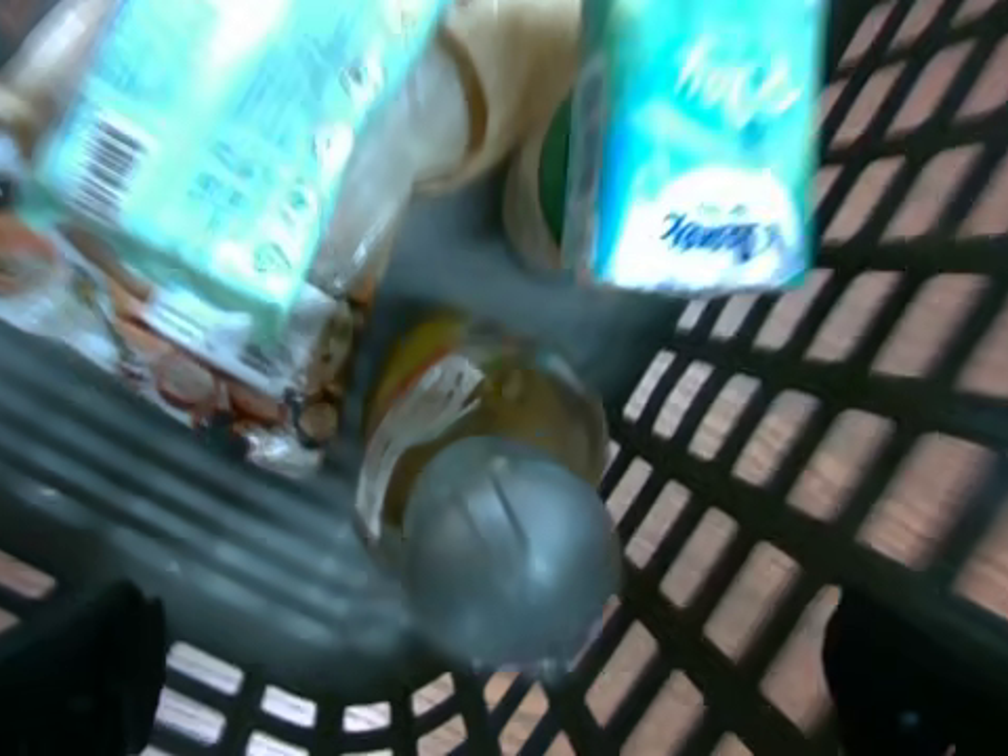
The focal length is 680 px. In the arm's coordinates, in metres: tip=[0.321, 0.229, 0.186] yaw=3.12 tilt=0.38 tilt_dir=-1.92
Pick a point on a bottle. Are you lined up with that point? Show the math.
Bottle: pixel (490, 526)
Going straight down, the gripper lands at: (457, 596)
Gap right in the picture ≈ 0.005 m
Gap up in the picture ≈ 0.010 m
Picture right, in the arm's axes = (cos(yaw), sin(yaw)) = (cos(3.12), sin(3.12)) = (-1.000, 0.022)
Picture up, in the arm's axes = (-sin(yaw), cos(yaw)) = (-0.022, -1.000)
Move = gap right × picture right + gap up × picture up = 0.005 × (-1.000, 0.022) + 0.010 × (-0.022, -1.000) = (-0.005, -0.010) m
Goal = tip + move = (0.321, 0.229) + (-0.005, -0.010) = (0.316, 0.219) m
Distance to move = √((-0.005)² + (-0.010)²) = 0.011 m
Lined up (within 0.02 m)? 0.011 < 0.02, so yes
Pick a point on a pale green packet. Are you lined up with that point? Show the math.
Pale green packet: pixel (215, 148)
Going straight down, the gripper lands at: (457, 596)
Gap right in the picture ≈ -0.063 m
Gap up in the picture ≈ 0.094 m
Picture right, in the arm's axes = (cos(yaw), sin(yaw)) = (cos(3.12), sin(3.12)) = (-1.000, 0.022)
Picture up, in the arm's axes = (-sin(yaw), cos(yaw)) = (-0.022, -1.000)
Move = gap right × picture right + gap up × picture up = -0.063 × (-1.000, 0.022) + 0.094 × (-0.022, -1.000) = (0.061, -0.095) m
Goal = tip + move = (0.321, 0.229) + (0.061, -0.095) = (0.382, 0.134) m
Distance to move = √(0.061² + (-0.095)²) = 0.113 m
Lined up (within 0.02 m)? 0.113 ≥ 0.02, so no
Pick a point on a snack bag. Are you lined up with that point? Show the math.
Snack bag: pixel (198, 370)
Going straight down, the gripper lands at: (457, 596)
Gap right in the picture ≈ -0.079 m
Gap up in the picture ≈ 0.021 m
Picture right, in the arm's axes = (cos(yaw), sin(yaw)) = (cos(3.12), sin(3.12)) = (-1.000, 0.022)
Picture up, in the arm's axes = (-sin(yaw), cos(yaw)) = (-0.022, -1.000)
Move = gap right × picture right + gap up × picture up = -0.079 × (-1.000, 0.022) + 0.021 × (-0.022, -1.000) = (0.079, -0.023) m
Goal = tip + move = (0.321, 0.229) + (0.079, -0.023) = (0.400, 0.206) m
Distance to move = √(0.079² + (-0.023)²) = 0.082 m
Lined up (within 0.02 m)? 0.082 ≥ 0.02, so no
